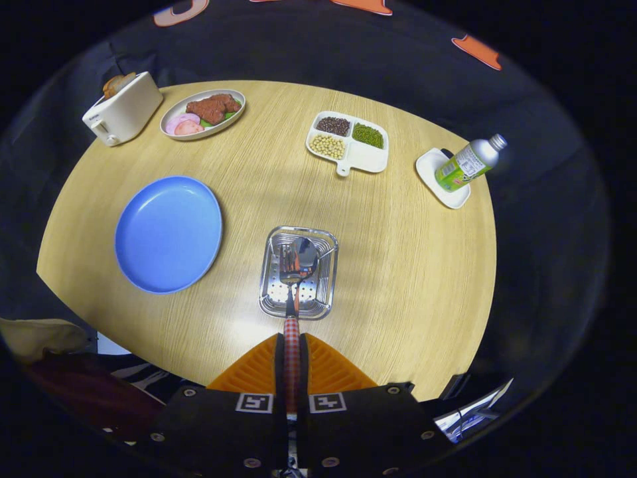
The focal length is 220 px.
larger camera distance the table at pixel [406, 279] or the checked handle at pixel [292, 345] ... table
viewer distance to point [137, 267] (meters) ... 0.26
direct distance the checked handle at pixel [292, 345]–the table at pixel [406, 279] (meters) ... 0.25
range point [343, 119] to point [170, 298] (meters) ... 0.49
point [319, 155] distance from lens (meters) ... 0.34
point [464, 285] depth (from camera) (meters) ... 0.34
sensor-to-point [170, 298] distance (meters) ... 0.26
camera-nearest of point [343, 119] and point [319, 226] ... point [319, 226]
